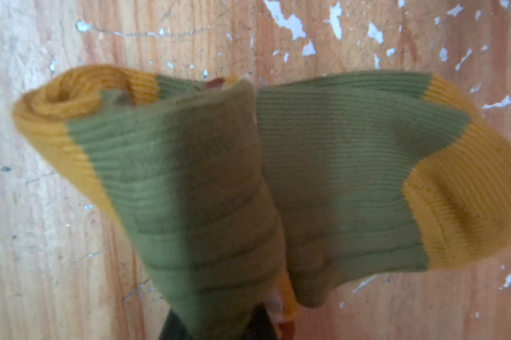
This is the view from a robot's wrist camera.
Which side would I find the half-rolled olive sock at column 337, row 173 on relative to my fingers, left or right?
right
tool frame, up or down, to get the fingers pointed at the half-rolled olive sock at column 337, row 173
up
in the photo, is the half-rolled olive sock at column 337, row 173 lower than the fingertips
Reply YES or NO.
NO
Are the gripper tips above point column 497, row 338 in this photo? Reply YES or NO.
YES
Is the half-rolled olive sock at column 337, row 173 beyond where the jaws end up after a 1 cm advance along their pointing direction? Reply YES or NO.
YES
